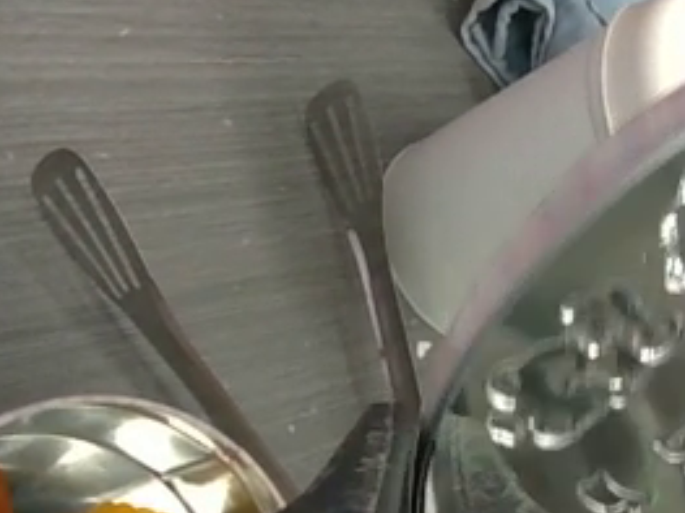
closest between pixel (681, 22) and pixel (415, 212) - Pixel (681, 22)
distance pixel (681, 22) to pixel (665, 496) - 25 cm
nearer to lens (pixel (665, 496) / pixel (32, 89)) - Pixel (665, 496)
depth at pixel (188, 277) - 40 cm
